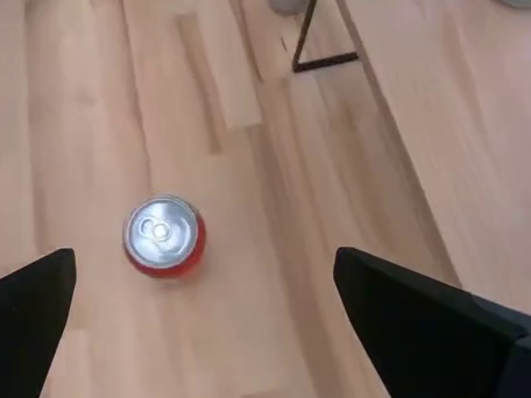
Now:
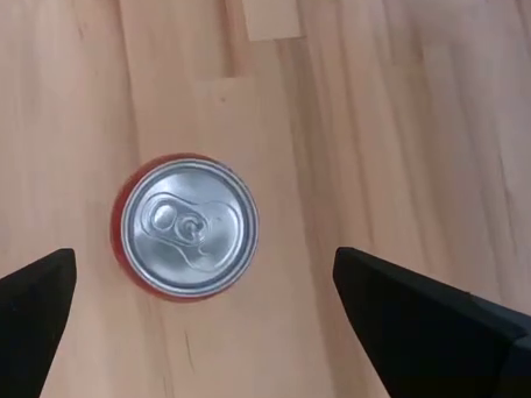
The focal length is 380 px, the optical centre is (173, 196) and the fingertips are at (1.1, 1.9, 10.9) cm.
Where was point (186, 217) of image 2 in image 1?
[158, 227]
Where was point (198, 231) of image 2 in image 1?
[165, 233]
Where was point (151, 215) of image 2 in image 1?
[141, 227]
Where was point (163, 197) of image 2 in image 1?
[147, 217]
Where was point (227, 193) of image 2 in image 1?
[182, 213]
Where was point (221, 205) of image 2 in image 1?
[178, 219]
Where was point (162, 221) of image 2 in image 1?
[146, 230]
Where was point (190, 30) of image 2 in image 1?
[187, 128]
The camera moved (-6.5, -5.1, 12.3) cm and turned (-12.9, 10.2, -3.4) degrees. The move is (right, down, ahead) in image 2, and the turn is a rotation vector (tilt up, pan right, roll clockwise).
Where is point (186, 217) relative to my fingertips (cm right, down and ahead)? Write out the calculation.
In image 1: (158, 227)
Lens distortion: small
Without the rotation = (158, 227) rotated by (12.9, -10.2, 3.4) degrees = (89, 137)
Shift in x = 89 − 186 = -97 px
Pixels from centre = 89 − 173 = -84 px
Depth = (focal length × move right − pixels from centre × move ahead) / shift = (380 × (-6.5) − (-84) × 12.3) / (-97) = (-2470 − (-1033.2)) / (-97) = -1436.8 / (-97) = 14.8 cm
Right of the camera = (x − centre x) × depth / focal length = (186 − 173) × 14.8 / 380 = 0.5 cm
Down from the camera = (y − centre y) × depth / focal length = (217 − 196) × 14.8 / 380 = 0.8 cm
From the fingertips = (right, down, depth) − fingertips = (0.5, 0.8, 14.8) − (1.1, 1.9, 10.9) = (-0.6, -1.1, 3.9) cm
Between the fingers? no
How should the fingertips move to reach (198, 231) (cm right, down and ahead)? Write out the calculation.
In image 1: (165, 233)
Lens distortion: small
Without the rotation = (165, 233) rotated by (12.9, -10.2, 3.4) degrees = (96, 144)
Shift in x = 96 − 198 = -102 px
Pixels from centre = 96 − 173 = -77 px
Depth = (focal length × move right − pixels from centre × move ahead) / shift = (380 × (-6.5) − (-77) × 12.3) / (-102) = (-2470 − (-947.1)) / (-102) = -1522.9 / (-102) = 14.9 cm
Right of the camera = (x − centre x) × depth / focal length = (198 − 173) × 14.9 / 380 = 1.0 cm
Down from the camera = (y − centre y) × depth / focal length = (231 − 196) × 14.9 / 380 = 1.4 cm
From the fingertips = (right, down, depth) − fingertips = (1.0, 1.4, 14.9) − (1.1, 1.9, 10.9) = (-0.1, -0.5, 4.0) cm
Between the fingers? no
